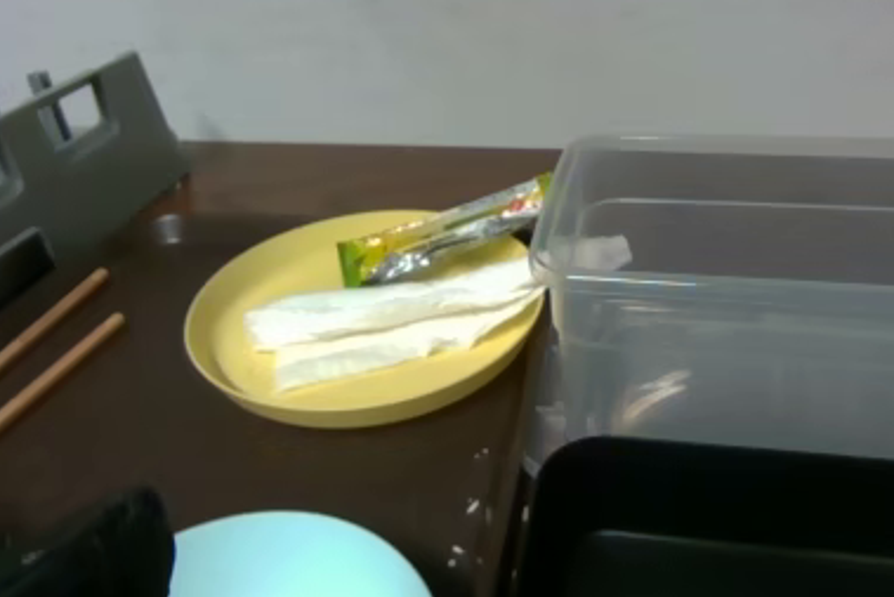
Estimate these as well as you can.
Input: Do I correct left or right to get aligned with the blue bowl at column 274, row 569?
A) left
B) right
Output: A) left
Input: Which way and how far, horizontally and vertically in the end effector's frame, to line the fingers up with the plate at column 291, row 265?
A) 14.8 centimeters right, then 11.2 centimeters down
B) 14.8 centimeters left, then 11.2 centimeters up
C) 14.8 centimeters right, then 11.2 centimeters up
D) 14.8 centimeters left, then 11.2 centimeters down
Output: D) 14.8 centimeters left, then 11.2 centimeters down
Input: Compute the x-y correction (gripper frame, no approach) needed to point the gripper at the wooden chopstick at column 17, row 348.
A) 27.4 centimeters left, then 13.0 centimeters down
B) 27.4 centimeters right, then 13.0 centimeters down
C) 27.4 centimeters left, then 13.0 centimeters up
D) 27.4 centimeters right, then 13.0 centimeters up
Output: A) 27.4 centimeters left, then 13.0 centimeters down
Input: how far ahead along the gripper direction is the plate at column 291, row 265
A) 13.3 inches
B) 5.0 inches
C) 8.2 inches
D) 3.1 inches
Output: A) 13.3 inches
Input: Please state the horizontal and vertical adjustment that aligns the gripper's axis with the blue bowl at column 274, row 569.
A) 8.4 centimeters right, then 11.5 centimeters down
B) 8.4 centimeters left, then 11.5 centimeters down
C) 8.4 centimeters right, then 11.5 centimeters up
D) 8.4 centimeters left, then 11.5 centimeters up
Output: B) 8.4 centimeters left, then 11.5 centimeters down
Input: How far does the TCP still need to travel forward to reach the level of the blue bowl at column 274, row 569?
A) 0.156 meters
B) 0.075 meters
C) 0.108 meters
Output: C) 0.108 meters
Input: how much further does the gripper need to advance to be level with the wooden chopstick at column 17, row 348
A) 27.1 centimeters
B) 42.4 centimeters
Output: A) 27.1 centimeters
